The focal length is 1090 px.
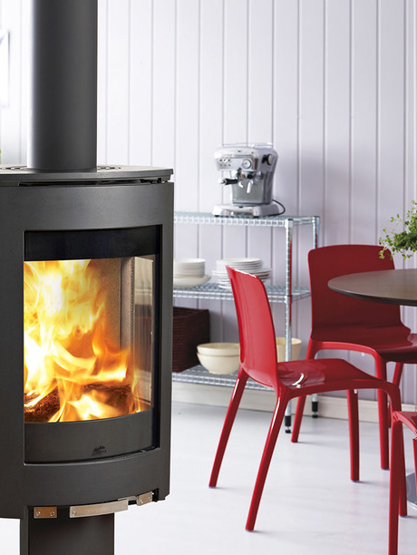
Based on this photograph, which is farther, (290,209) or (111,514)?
(290,209)

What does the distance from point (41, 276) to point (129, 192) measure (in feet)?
0.81

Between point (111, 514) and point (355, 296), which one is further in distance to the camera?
point (355, 296)

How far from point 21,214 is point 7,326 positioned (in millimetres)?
225

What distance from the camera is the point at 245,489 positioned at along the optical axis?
388 cm

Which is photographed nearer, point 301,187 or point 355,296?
point 355,296

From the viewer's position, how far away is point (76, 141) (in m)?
2.29

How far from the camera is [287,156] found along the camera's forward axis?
5.08 metres

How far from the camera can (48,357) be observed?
2.25 meters

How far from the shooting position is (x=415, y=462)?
278cm

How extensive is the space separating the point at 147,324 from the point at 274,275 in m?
2.89

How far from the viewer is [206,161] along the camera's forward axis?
5271 millimetres

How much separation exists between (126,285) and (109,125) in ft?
10.8

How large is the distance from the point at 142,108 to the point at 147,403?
323 centimetres

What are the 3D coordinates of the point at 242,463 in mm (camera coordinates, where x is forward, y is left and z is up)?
(4213, -132, -725)

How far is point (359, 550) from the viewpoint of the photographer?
10.6ft

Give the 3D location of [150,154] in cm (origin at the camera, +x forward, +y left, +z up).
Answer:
(539, 28, 60)

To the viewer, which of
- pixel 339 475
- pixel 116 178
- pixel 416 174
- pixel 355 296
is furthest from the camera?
pixel 416 174

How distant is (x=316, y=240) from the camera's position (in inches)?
196

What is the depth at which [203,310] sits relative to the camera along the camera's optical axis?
5.30 meters

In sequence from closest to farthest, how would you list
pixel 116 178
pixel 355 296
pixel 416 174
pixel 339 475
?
pixel 116 178 → pixel 355 296 → pixel 339 475 → pixel 416 174

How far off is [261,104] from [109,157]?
0.85 m

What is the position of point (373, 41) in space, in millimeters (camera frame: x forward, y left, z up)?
(4830, -724, 1032)
